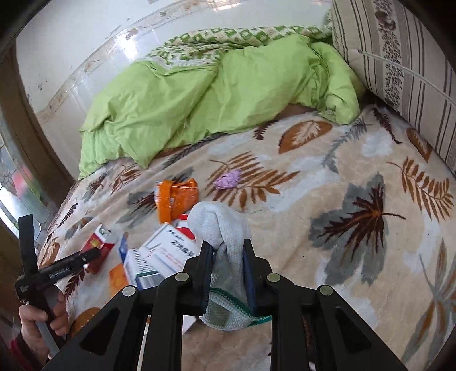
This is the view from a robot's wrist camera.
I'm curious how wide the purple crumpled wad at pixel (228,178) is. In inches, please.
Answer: 1.8
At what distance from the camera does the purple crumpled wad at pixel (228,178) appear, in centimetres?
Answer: 28.6
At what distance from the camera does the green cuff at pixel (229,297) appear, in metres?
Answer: 0.101
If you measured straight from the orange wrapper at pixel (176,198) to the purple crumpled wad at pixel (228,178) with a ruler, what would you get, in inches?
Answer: 3.6
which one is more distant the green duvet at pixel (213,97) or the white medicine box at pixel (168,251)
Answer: green duvet
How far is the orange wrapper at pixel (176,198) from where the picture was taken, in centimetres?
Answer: 24.6
